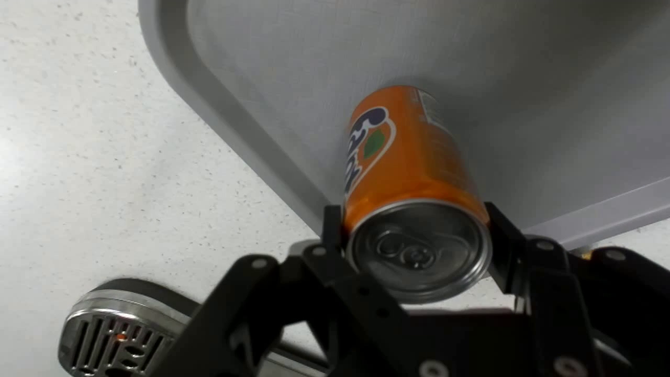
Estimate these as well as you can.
Input: Before the grasp: does the orange can at (415,211) fit within a 6.6 cm grip aperture?
Output: Yes.
Input: Work out how far the orange can at (415,211) is from the camera's viewpoint. Answer in cm.
Output: 14.1
Input: From the camera, how far is the silver lid at (420,244), in cm?
Output: 14.8
Input: camera to the tray at (543,71) distance pls
Answer in cm.
Output: 21.8
